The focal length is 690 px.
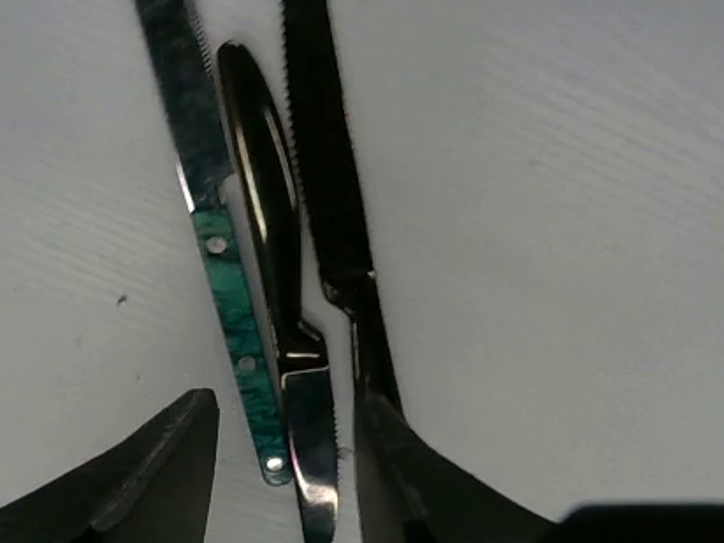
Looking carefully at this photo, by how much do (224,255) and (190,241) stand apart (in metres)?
0.01

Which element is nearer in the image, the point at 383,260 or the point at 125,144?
the point at 125,144

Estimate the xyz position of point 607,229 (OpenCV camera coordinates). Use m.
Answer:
(0.085, -0.014, 0.248)

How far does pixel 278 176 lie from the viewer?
0.722ft

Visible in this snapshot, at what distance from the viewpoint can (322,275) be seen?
0.24 meters

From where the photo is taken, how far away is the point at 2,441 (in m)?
0.25

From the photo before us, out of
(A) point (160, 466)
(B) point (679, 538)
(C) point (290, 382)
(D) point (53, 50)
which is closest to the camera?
(B) point (679, 538)

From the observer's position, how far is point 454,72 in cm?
22.0

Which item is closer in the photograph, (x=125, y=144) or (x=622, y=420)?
(x=125, y=144)

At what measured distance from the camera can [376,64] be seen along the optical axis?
215 mm

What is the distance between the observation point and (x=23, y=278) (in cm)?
22.5

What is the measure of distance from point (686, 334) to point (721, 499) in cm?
9.2

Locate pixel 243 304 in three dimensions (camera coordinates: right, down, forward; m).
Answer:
(-0.041, 0.012, 0.233)

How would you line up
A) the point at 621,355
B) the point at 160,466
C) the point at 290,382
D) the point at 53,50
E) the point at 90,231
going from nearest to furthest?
the point at 160,466
the point at 53,50
the point at 90,231
the point at 290,382
the point at 621,355

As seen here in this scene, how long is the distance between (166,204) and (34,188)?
42 mm

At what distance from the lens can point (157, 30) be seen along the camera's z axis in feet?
0.65

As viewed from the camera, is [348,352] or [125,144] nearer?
[125,144]

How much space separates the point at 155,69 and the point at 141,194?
0.04m

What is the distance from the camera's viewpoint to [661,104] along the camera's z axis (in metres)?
0.23

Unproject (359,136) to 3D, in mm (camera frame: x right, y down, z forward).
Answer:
(-1, -43, 223)

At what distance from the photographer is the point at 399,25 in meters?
0.21

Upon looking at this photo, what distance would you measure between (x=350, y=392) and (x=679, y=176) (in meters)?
0.14
